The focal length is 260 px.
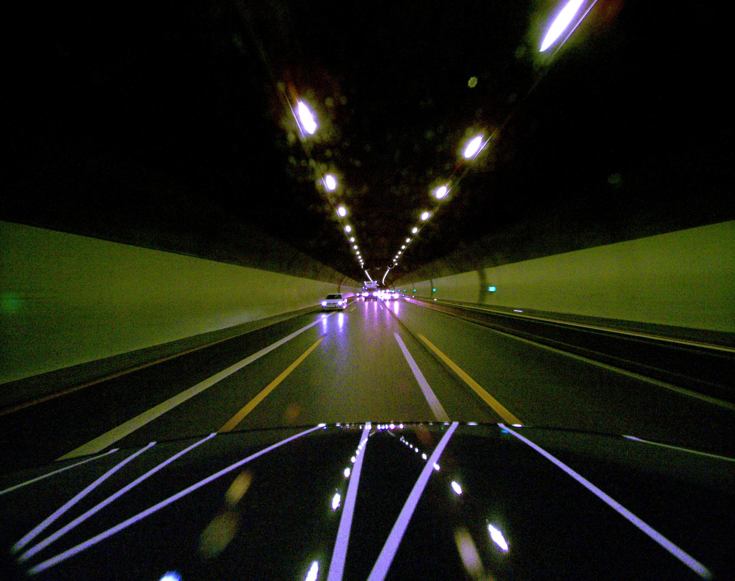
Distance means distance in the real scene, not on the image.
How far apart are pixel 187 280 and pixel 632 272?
16717 millimetres

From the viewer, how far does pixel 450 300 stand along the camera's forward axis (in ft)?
104

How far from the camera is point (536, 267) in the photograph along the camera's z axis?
1525 cm

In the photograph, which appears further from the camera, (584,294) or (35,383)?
(584,294)

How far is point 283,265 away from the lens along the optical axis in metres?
18.7

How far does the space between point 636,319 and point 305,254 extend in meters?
19.8

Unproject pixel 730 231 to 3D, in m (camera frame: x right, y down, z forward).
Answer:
(9.67, -1.66, 6.91)

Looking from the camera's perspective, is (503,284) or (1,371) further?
(503,284)

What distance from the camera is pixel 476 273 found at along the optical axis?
946 inches

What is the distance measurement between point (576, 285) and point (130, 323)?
17598mm

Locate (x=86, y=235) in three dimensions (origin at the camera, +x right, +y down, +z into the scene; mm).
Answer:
(-6626, -1343, 6052)

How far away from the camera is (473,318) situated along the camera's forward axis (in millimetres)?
11399

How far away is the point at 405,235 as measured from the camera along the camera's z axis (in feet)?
95.1

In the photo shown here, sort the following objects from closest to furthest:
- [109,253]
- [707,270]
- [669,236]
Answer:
1. [109,253]
2. [707,270]
3. [669,236]

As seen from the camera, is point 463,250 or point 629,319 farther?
point 463,250

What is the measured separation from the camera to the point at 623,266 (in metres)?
10.0

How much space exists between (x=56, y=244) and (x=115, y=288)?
1.73 m

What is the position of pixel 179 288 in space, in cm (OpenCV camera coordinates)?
(-685, -18, 934)

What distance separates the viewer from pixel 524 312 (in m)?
14.9

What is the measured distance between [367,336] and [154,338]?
6.82m

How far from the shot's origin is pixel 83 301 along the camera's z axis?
6258mm

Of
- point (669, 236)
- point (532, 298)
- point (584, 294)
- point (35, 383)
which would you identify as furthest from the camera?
point (532, 298)

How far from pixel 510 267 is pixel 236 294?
57.2ft
